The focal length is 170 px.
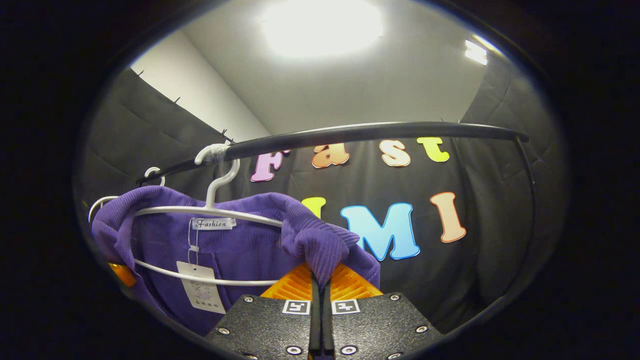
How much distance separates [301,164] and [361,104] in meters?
1.752

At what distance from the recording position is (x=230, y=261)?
13.6 centimetres

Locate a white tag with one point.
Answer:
(202, 295)

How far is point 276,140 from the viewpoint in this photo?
0.145m

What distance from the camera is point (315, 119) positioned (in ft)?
7.985

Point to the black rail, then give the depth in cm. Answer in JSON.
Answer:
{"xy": [360, 133], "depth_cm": 12.7}

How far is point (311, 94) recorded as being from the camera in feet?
6.391

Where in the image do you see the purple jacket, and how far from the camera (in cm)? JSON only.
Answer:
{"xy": [320, 240], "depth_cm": 11.2}

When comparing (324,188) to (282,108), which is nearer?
(324,188)

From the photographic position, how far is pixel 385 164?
855 mm

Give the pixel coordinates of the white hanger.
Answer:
(209, 212)

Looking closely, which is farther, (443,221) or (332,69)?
(332,69)

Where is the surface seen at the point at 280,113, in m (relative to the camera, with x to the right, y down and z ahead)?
(-0.620, -1.195, 2.313)

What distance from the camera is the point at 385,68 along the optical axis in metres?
1.415

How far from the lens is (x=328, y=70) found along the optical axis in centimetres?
155.4

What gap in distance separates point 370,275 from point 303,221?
8.8 cm

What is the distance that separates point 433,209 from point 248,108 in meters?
2.721

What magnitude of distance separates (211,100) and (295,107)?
4.190ft

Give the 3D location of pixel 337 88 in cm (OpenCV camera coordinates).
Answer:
(23.3, -140.1, 183.2)

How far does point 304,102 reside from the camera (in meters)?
2.088

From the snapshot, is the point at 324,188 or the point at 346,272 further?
the point at 324,188
